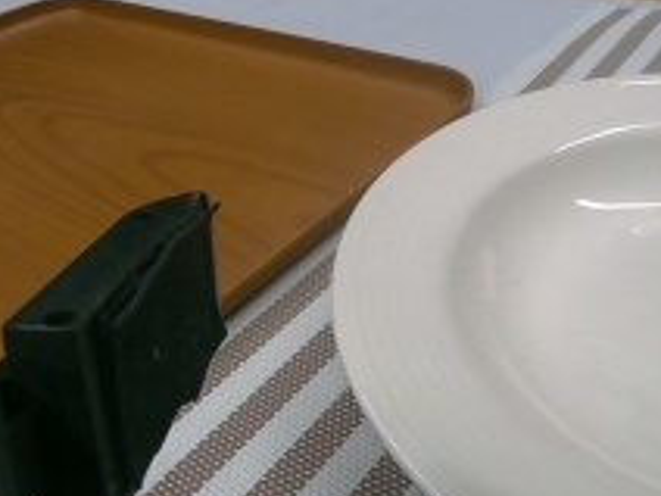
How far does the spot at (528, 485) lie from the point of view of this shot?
around 130 millimeters
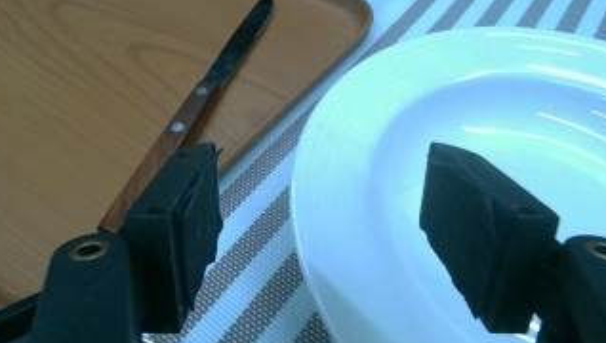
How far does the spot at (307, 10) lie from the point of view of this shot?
around 284 millimeters
